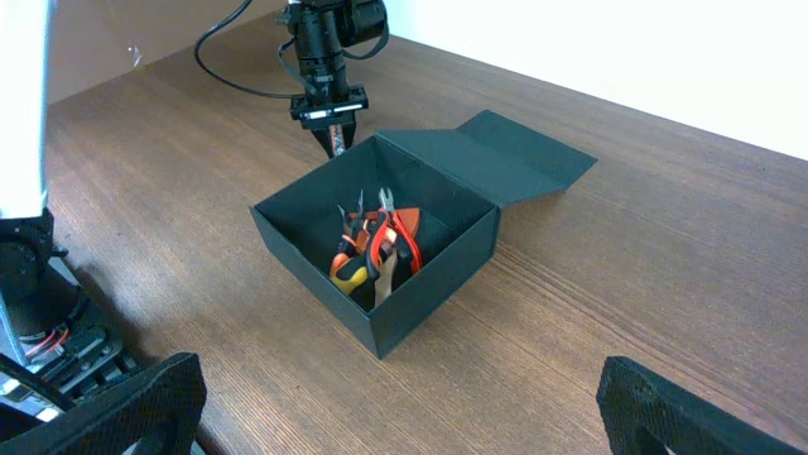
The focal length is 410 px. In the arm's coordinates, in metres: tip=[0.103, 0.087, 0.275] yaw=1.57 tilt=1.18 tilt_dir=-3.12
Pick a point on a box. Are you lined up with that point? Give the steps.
Box: at (458, 172)
Going straight down, the gripper lands: below the picture
Offset right in the picture ≈ 0.052 m
Offset up in the picture ≈ 0.325 m
Picture right, in the arm's axes = (cos(yaw), sin(yaw)) = (cos(1.57), sin(1.57)) = (0.001, 1.000)
Picture up, in the arm's axes = (-sin(yaw), cos(yaw)) = (-1.000, 0.001)
Move = offset right × picture right + offset up × picture up = 0.052 × (0.001, 1.000) + 0.325 × (-1.000, 0.001) = (-0.325, 0.052) m
Target = tip + move = (0.103, 0.087) + (-0.325, 0.052) = (-0.222, 0.139) m
Distance to move = √((-0.325)² + 0.052²) = 0.329 m
Lined up (within 0.02 m)? 0.329 ≥ 0.02, so no
